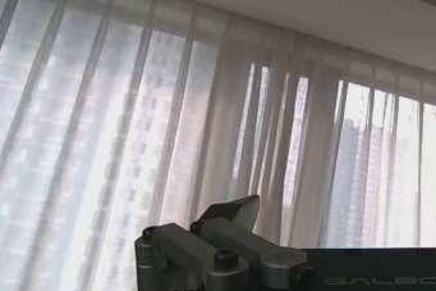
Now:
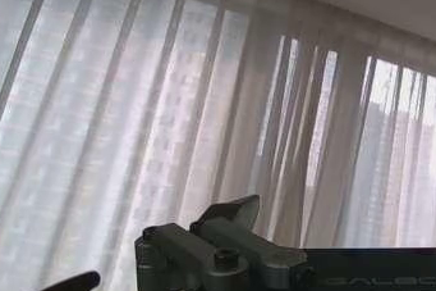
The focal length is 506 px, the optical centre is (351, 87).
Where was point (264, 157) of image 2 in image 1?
[240, 178]
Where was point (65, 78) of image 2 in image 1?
[32, 110]
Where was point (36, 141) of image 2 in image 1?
[2, 176]
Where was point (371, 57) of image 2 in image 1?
[342, 80]
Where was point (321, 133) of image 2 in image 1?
[296, 155]
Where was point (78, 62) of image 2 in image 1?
[45, 93]
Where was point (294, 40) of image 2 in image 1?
[265, 66]
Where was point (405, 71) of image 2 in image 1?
[377, 92]
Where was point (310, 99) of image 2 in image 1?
[283, 121]
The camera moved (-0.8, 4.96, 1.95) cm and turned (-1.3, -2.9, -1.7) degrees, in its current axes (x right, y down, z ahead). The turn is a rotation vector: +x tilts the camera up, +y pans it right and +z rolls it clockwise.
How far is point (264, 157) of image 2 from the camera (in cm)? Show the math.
Same point in image 1: (240, 178)
Lens distortion: small
Corrected for the turn = (240, 178) rotated by (1.3, 2.9, 1.7) degrees = (264, 162)
Parallax in y = 162 - 157 = 5 px, too small to triangulate
Depth ≈ 247.8 cm
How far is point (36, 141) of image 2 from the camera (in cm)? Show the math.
Same point in image 1: (2, 176)
Lens distortion: too large to triangulate
Depth ≈ 208.7 cm
